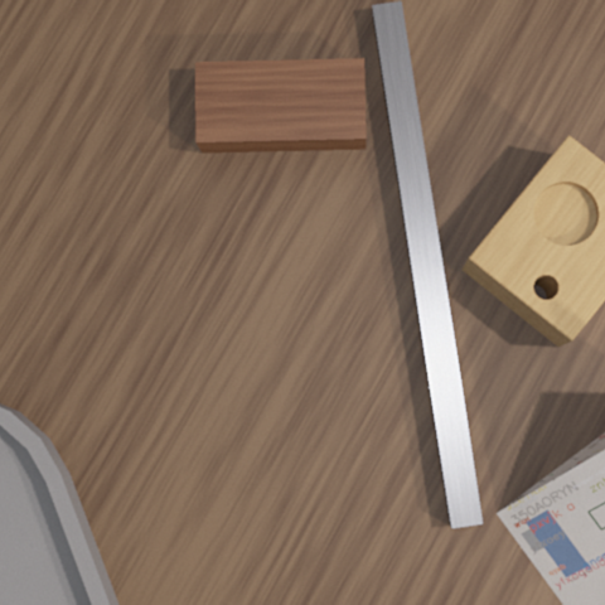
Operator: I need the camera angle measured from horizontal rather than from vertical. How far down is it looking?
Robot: 83 deg.
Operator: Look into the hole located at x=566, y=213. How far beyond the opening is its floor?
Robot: 0.5 centimeters.
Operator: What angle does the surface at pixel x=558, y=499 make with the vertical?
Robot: 47 deg.
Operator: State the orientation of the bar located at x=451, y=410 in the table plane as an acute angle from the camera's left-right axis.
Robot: 82 deg.
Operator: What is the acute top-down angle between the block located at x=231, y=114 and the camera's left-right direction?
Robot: 1 deg.
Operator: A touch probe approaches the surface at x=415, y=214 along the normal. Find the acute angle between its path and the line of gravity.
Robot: 0 deg.
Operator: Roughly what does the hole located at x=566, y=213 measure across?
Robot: 2.6 centimeters.
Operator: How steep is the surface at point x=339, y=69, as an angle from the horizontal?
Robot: 0 deg.
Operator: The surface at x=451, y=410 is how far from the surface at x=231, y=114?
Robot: 15.3 centimeters.
